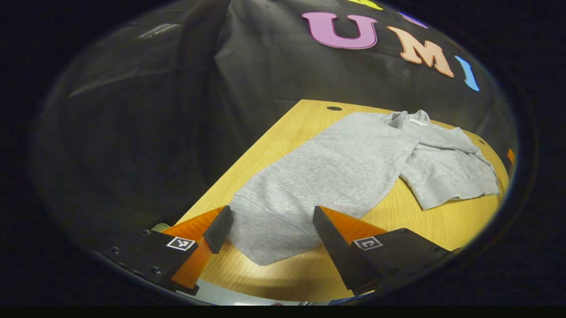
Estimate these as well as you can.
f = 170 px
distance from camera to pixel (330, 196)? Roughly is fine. 6 in
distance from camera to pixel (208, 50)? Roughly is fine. 17 in
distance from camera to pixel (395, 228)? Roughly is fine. 5 in
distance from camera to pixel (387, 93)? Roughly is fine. 20 in
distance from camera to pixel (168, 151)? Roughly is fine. 17 in
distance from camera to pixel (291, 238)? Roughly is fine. 5 in
